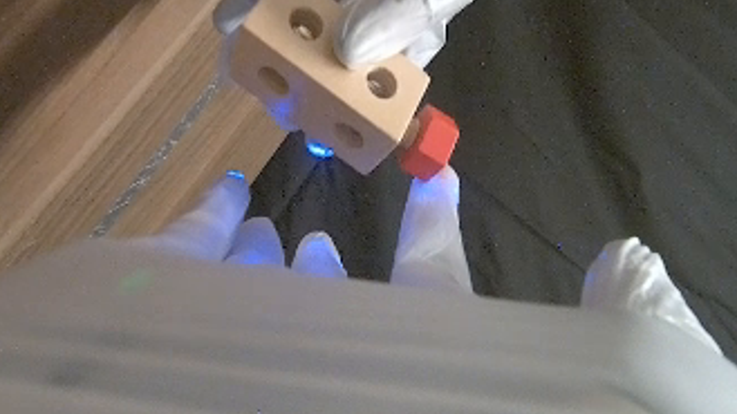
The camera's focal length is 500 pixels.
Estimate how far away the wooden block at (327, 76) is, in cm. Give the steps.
Physical size ≈ 6.3 cm
Endpoints: (249, 14), (401, 136)
Size in the image = sqrt((401 - 249)^2 + (136 - 14)^2) = 195 px
Distance = focal length * physical size / size in the image = 500 * 6.3 / 195 = 16.2 cm
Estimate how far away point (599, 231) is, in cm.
71.8
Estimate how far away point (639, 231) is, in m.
0.728
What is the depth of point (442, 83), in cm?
73.0
